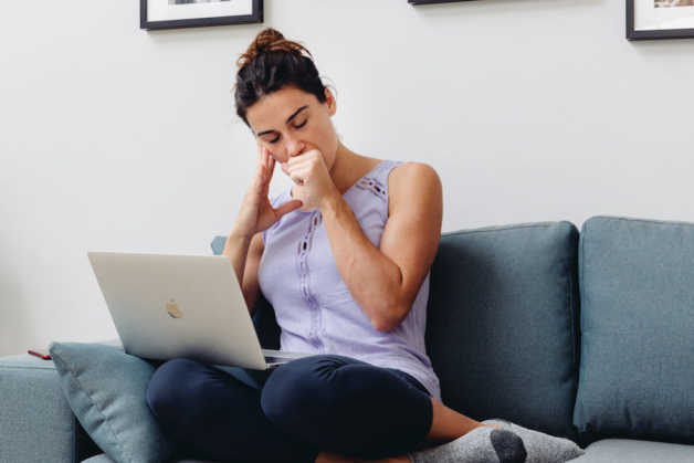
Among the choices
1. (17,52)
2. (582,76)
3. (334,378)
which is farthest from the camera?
(17,52)

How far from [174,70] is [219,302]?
1.12 metres

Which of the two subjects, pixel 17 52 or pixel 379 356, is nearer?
pixel 379 356

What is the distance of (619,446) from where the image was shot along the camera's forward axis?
134cm

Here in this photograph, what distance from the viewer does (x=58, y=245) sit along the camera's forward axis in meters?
2.32

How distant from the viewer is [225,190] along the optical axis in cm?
215

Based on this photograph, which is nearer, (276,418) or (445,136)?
(276,418)

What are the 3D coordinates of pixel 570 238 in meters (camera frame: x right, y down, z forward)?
(0.46, 0.01, 1.56)

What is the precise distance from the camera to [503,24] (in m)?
1.87

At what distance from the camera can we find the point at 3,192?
2.36 m

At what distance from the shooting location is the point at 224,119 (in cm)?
215

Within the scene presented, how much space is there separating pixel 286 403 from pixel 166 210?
1173mm

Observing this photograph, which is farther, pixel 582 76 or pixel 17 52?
pixel 17 52

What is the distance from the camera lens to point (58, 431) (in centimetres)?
135

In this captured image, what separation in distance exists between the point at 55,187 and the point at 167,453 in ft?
4.16

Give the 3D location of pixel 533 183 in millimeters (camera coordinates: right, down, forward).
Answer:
(453, -116, 1854)

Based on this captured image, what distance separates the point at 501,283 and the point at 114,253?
0.76m

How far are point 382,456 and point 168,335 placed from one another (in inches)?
17.9

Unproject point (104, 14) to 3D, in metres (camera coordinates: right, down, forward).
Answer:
(-0.72, -0.64, 2.26)

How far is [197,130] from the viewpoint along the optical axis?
2.17 metres

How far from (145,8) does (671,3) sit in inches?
55.1

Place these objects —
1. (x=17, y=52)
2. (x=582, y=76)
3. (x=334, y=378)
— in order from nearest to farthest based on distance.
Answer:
1. (x=334, y=378)
2. (x=582, y=76)
3. (x=17, y=52)

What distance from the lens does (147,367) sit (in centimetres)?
144
